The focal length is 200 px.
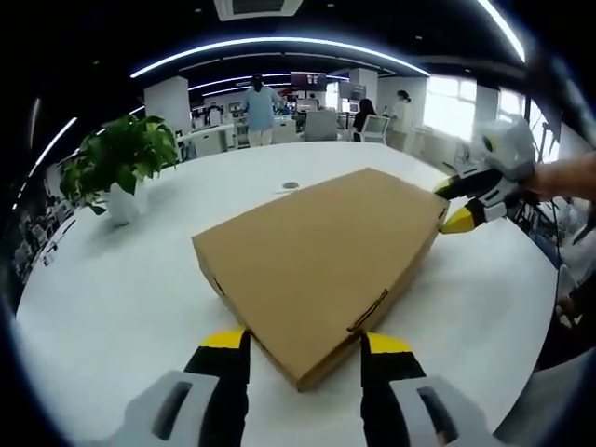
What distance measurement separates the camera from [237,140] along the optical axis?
2509 millimetres

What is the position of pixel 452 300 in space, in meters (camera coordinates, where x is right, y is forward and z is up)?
(0.197, 0.205, -0.079)

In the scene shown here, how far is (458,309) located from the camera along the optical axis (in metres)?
0.192

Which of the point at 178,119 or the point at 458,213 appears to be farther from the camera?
the point at 178,119

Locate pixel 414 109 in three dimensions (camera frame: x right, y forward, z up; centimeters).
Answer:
(277.2, 362.4, 342.6)

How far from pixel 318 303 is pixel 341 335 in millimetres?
24

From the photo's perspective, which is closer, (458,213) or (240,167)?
(458,213)

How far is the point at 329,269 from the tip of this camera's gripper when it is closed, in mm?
37

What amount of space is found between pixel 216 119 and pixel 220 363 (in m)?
5.416

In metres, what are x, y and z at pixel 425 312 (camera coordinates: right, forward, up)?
(0.144, 0.197, -0.085)

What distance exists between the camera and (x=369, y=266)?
0.132 meters

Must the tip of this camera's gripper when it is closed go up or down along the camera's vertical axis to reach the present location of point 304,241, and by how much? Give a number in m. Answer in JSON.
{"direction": "up", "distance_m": 0.051}

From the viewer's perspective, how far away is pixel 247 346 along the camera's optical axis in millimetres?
94

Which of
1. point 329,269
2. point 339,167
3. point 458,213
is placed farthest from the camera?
point 339,167

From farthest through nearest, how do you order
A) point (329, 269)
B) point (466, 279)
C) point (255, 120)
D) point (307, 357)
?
point (255, 120) > point (466, 279) > point (329, 269) > point (307, 357)

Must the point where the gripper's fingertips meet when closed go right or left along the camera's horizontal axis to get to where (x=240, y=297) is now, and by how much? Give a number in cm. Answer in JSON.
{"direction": "left", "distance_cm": 3.8}

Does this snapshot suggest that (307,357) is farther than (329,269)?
No

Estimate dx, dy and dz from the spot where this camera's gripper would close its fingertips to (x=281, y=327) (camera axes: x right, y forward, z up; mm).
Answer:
(-11, -27, 5)

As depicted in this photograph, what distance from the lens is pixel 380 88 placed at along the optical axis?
14.005ft

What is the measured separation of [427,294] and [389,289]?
150 mm

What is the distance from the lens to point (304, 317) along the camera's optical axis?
10.2cm

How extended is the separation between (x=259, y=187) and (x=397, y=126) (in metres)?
3.261

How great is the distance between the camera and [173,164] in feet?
1.390

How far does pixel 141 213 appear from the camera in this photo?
400 mm

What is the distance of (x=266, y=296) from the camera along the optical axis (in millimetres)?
112

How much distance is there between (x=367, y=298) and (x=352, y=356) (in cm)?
9.4

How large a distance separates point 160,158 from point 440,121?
521.7 cm
